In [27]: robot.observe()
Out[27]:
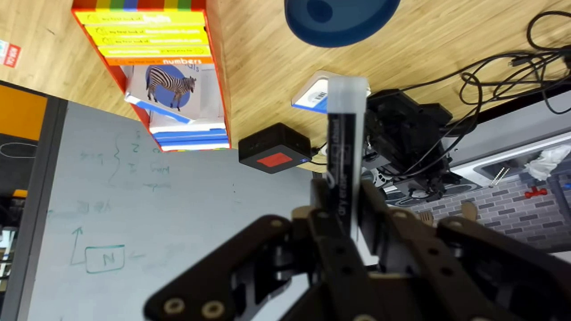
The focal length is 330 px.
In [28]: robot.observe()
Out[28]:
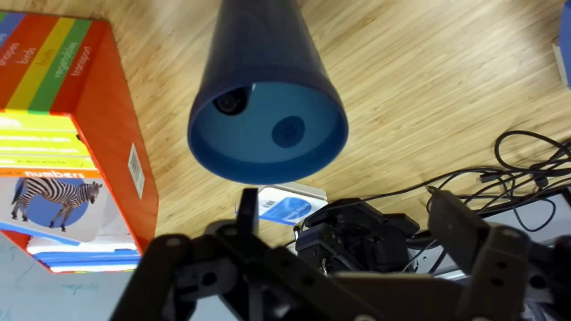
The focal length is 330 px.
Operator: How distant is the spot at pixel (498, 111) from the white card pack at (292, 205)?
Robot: 275 millimetres
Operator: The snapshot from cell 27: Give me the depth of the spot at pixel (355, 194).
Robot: 153 millimetres
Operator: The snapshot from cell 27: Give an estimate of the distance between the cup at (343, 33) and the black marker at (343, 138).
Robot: 171 millimetres
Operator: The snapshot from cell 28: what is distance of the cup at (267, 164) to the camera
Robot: 196 millimetres
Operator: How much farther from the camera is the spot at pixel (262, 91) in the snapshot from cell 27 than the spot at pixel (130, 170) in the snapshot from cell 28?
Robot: 258 millimetres
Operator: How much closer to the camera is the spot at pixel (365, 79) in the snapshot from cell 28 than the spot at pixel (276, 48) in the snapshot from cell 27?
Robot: 151 millimetres
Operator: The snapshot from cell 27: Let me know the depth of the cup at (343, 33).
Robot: 285 millimetres
